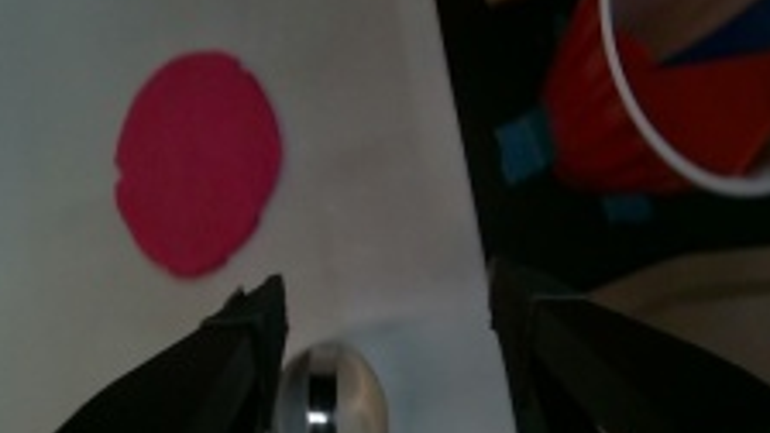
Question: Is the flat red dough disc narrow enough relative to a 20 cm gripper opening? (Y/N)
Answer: Y

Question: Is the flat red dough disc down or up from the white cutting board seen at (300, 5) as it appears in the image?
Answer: down

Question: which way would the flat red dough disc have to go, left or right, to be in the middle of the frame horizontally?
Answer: right

